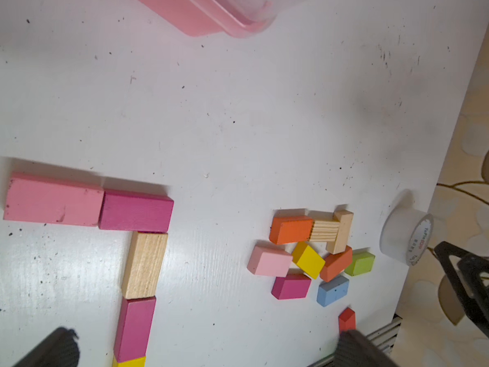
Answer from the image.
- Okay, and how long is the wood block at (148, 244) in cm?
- 5.9 cm
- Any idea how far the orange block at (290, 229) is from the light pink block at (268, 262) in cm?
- 4.6 cm
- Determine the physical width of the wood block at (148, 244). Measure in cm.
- 3.2 cm
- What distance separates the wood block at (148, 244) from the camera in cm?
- 24.6 cm
